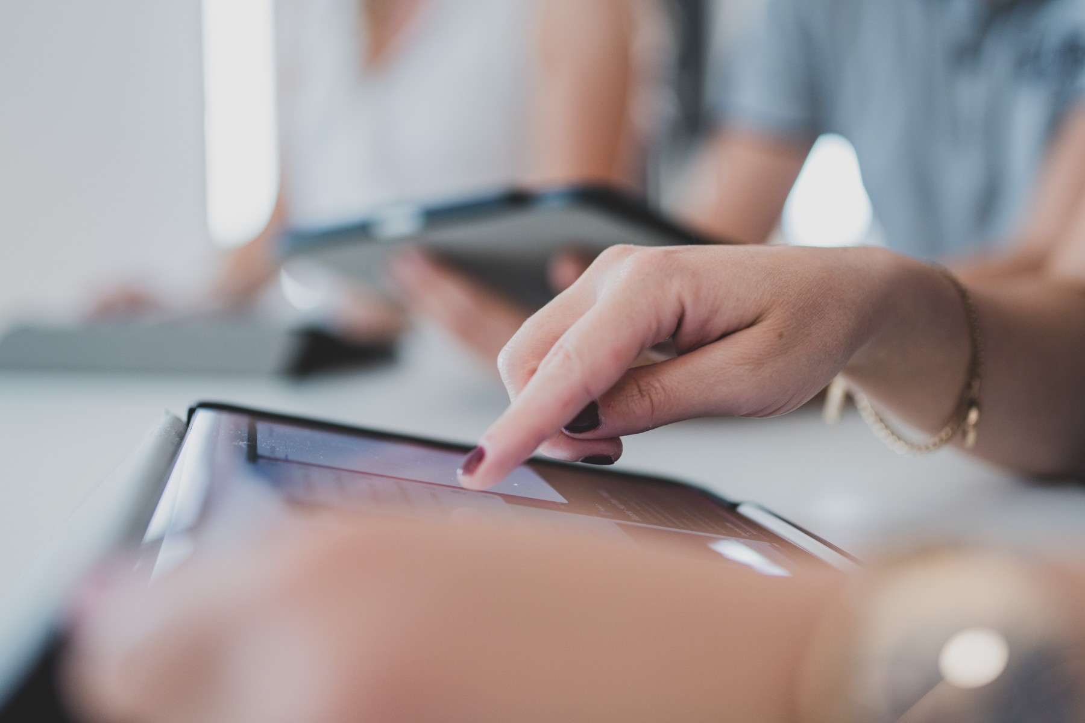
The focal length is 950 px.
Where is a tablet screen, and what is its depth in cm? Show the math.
Location: (436, 489)
Opposite edges: (181, 451), (811, 560)
Size in the image = √((811 - 181)² + (560 - 451)²) = 639 px
True size ≈ 17.6 cm
Depth = focal length × true size / size in the image = 950 × 17.6 / 639 = 26.2 cm
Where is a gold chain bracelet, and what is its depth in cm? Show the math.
Location: (959, 416)
Opposite edges: (874, 434), (981, 349)
Size in the image = √((981 - 874)² + (434 - 349)²) = 137 px
True size ≈ 5.0 cm
Depth = focal length × true size / size in the image = 950 × 5.0 / 137 = 34.7 cm
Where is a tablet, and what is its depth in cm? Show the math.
Location: (493, 237)
Opposite edges: (284, 250), (704, 237)
Size in the image = √((704 - 284)² + (250 - 237)²) = 420 px
True size ≈ 20.7 cm
Depth = focal length × true size / size in the image = 950 × 20.7 / 420 = 46.8 cm
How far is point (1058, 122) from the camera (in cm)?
67.0
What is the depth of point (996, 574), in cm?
18.4
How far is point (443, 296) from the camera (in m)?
0.57
